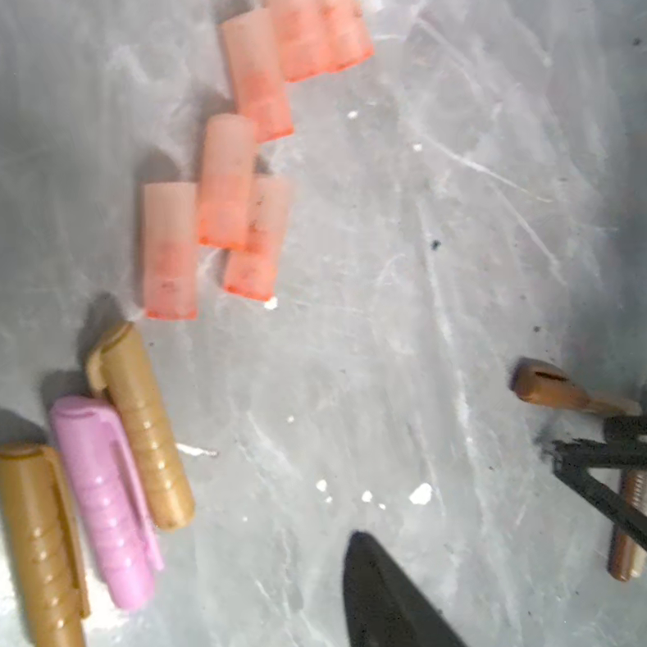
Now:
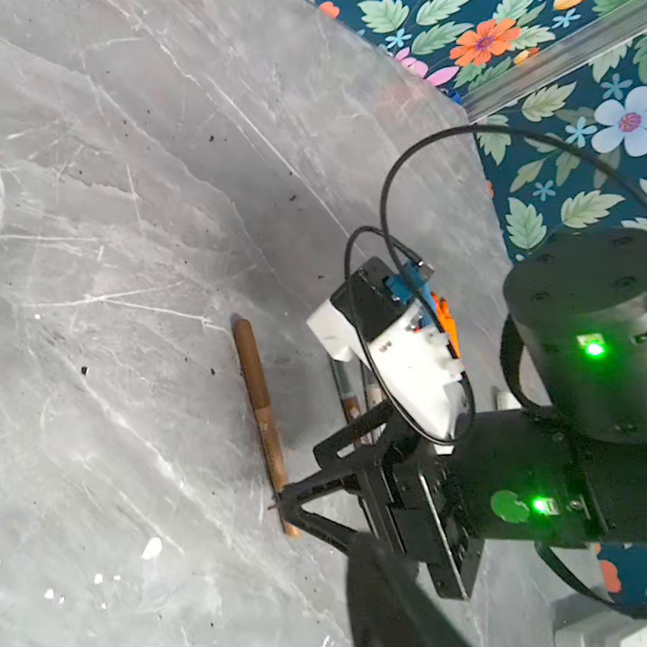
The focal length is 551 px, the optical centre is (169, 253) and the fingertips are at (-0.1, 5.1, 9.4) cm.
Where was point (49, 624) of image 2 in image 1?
[310, 519]
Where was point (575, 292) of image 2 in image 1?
out of view
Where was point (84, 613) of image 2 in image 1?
[342, 527]
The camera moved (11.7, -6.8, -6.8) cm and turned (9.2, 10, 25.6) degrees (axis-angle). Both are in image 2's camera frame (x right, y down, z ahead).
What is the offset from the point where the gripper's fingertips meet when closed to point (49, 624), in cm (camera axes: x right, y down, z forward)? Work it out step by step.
In image 1: (310, 519)
Lens distortion: small
Corrected for the turn = (310, 519) rotated by (-9.2, -10, -25.6) degrees = (344, 546)
Disparity in x = 344 − 49 = 295 px
Pixels from centre = 344 − 169 = 175 px
Depth = (focal length × move right − pixels from centre × move ahead) ÷ disparity = (551 × 11.7 − 175 × (-6.8)) ÷ 295 = (6446.7 − (-1190)) ÷ 295 = 7636.7 ÷ 295 = 25.9 cm
Right of the camera ≈ -5.6 cm
Down from the camera ≈ 16.3 cm
Offset = (right, down, depth) − fingertips = (-5.6, 16.3, 25.9) − (-0.1, 5.1, 9.4) = (-5.5, 11.2, 16.5) cm
Is that point where the fingertips would close? no
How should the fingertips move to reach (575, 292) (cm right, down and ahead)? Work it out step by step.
In image 1: out of view, so can't triangulate
Estimated depth ≈ 21.1 cm
Right of the camera = (x − centre x) × depth ÷ focal length = (575 − 169) × 21.1 ÷ 551 = 15.5 cm
Down from the camera = (y − centre y) × depth ÷ focal length = (292 − 253) × 21.1 ÷ 551 = 1.5 cm
Offset = (right, down, depth) − fingertips = (15.5, 1.5, 21.1) − (-0.1, 5.1, 9.4) = (15.6, -3.6, 11.7) cm
Is that point where the fingertips would close? no
